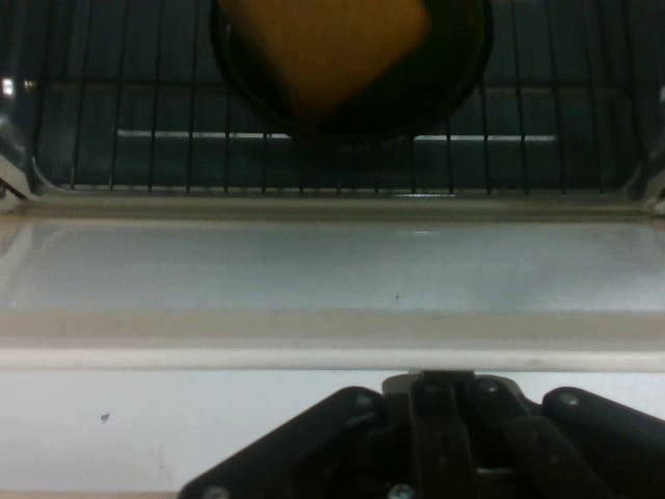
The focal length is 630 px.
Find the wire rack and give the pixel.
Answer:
(540, 145)

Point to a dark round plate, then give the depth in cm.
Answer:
(461, 83), 33.0 cm

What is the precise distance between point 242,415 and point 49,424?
0.117m

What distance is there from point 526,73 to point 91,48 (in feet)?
0.917

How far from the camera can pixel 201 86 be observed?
1.341ft

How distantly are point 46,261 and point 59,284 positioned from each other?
0.018 m

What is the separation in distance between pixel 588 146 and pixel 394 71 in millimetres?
142

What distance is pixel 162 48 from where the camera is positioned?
411 mm

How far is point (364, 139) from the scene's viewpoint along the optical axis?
321mm

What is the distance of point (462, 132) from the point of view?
1.332 feet

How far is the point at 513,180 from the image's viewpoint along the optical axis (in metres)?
0.399

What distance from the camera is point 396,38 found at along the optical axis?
340 mm

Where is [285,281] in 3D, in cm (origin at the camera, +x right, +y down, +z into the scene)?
(-3.1, 2.1, 41.1)

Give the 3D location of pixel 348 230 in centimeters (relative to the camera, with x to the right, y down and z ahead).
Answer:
(1.0, -1.2, 41.8)

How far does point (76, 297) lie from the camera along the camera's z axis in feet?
1.314

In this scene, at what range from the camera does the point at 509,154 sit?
1.322 ft
